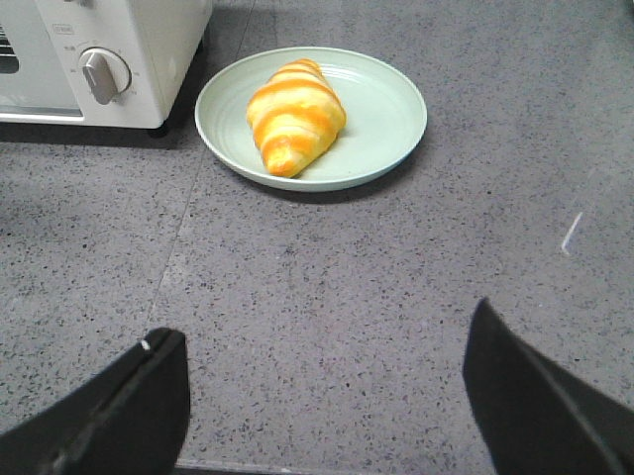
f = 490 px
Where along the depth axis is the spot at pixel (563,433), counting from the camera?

~73 mm

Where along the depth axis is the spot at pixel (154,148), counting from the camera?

~420 mm

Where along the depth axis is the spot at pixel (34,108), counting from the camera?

~390 mm

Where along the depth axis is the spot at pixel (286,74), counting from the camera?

~405 mm

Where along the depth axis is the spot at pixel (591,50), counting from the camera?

~540 mm

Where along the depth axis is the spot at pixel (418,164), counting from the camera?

~411 mm

